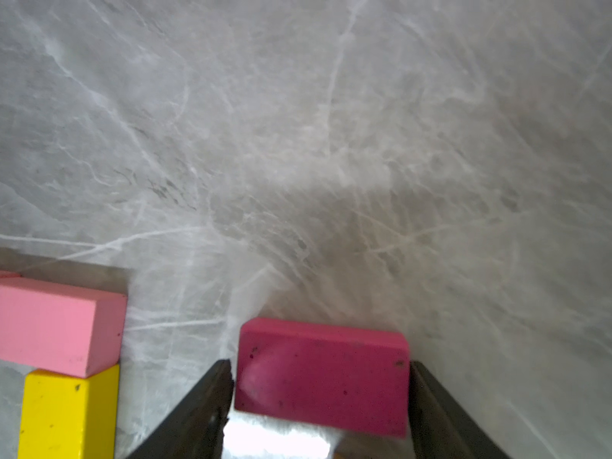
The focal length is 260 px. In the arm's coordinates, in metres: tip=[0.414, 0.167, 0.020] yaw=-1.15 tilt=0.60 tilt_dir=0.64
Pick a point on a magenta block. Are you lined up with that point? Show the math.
Magenta block: pixel (325, 375)
Spot straight below the gripper: (320, 376)
Offset right in the image ≈ 0.003 m
Offset up in the image ≈ 0.003 m
Image right, in the arm's axes = (cos(yaw), sin(yaw)) = (cos(-1.15), sin(-1.15)) = (0.408, -0.913)
Image up, in the arm's axes = (-sin(yaw), cos(yaw)) = (0.913, 0.408)
Move = offset right × image right + offset up × image up = 0.003 × (0.408, -0.913) + 0.003 × (0.913, 0.408) = (0.004, -0.002) m
Goal = tip + move = (0.414, 0.167) + (0.004, -0.002) = (0.418, 0.165) m
Length of the move = √(0.004² + (-0.002)²) = 0.004 m
Lined up (within 0.02 m)? 0.004 < 0.02, so yes
